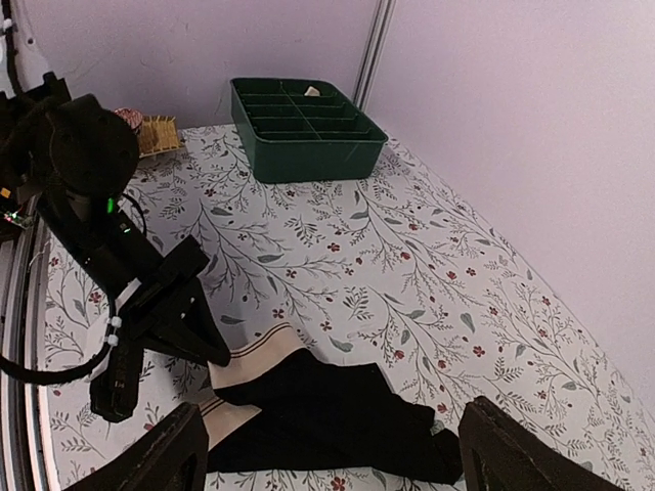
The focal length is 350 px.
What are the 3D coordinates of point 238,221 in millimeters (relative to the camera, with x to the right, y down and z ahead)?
(-125, -30, 474)

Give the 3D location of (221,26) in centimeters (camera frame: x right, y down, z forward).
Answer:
(-21.5, -43.4, 58.3)

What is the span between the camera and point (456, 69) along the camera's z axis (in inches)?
23.28

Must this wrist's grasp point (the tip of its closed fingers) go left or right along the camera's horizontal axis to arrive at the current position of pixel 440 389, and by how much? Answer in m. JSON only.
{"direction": "right", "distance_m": 0.120}

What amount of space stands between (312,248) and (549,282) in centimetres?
40.8

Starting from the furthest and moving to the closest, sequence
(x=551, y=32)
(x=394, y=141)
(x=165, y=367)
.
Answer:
1. (x=394, y=141)
2. (x=551, y=32)
3. (x=165, y=367)

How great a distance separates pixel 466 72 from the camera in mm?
576

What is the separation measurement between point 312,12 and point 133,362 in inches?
29.29

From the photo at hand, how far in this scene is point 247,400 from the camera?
0.278 m

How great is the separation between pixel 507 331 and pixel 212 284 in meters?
0.386

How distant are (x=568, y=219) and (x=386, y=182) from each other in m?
0.332

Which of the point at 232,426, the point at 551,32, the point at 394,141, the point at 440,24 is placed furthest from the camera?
the point at 394,141

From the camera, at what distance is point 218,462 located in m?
0.244

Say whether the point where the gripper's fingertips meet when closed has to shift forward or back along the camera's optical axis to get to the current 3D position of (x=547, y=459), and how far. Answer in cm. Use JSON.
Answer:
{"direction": "back", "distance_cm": 3.9}

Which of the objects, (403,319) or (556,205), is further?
(556,205)

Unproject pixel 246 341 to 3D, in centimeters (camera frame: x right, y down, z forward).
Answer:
(-8.6, 10.2, 34.5)

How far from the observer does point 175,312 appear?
0.233 metres

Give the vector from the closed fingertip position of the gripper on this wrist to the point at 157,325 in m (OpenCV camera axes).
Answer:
(-0.126, 0.007, 0.133)

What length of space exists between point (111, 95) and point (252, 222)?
1.427ft

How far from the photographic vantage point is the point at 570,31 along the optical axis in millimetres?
377

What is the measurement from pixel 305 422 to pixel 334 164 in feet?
1.347

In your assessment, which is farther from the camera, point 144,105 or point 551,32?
point 144,105

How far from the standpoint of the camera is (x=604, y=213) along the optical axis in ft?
1.346

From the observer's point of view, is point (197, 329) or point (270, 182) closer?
point (197, 329)

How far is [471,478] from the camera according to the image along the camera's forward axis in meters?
0.084

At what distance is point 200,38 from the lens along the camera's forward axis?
0.580 m

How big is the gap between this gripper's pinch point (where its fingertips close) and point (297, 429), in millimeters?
210
